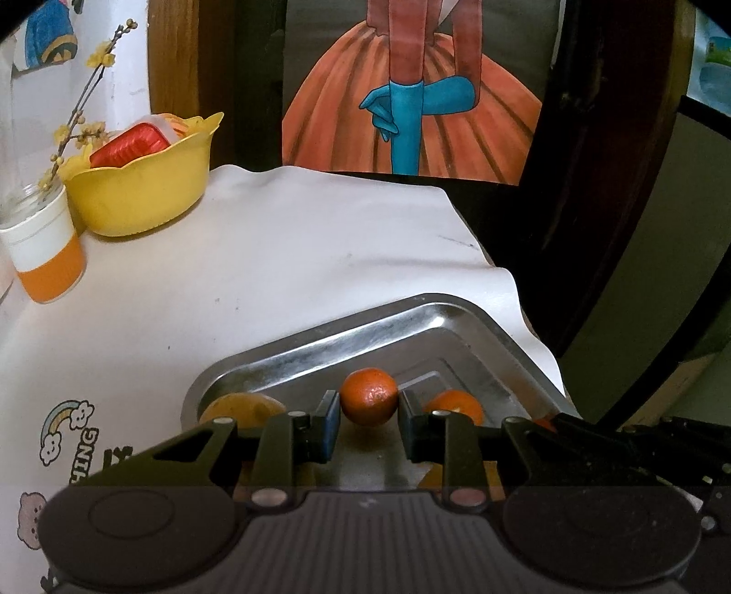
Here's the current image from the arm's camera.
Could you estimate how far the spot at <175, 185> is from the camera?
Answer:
28.5 centimeters.
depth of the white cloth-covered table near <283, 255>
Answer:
29.9 centimeters.
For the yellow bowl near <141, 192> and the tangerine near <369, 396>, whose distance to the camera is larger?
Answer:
The yellow bowl.
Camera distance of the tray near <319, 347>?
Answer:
20.6 centimeters.
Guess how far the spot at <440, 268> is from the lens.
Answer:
29.2 centimeters.
